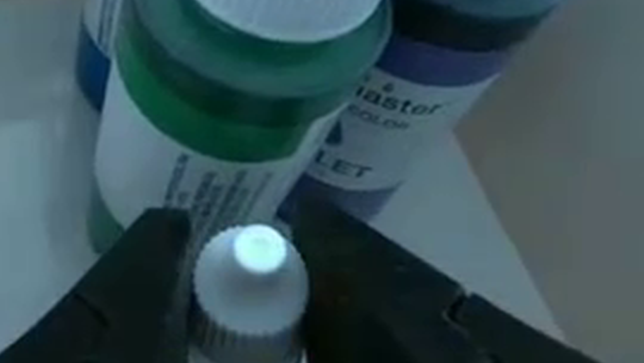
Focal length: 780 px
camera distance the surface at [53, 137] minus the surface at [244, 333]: 69 millimeters
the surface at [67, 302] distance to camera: 72 millimeters
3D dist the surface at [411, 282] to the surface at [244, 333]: 22 millimeters
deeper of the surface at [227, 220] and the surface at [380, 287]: the surface at [227, 220]
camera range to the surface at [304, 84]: 91 millimeters
